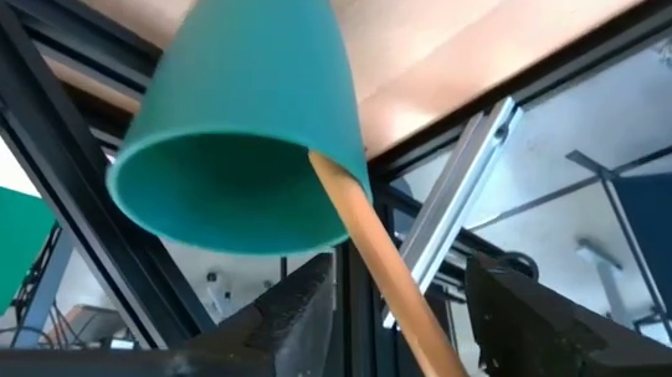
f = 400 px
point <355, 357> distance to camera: 224mm
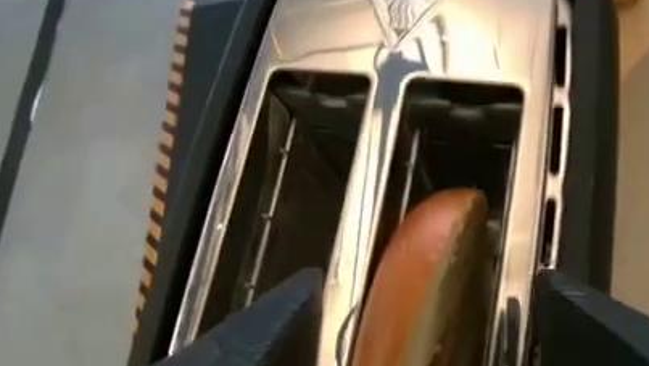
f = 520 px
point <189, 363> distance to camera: 68mm
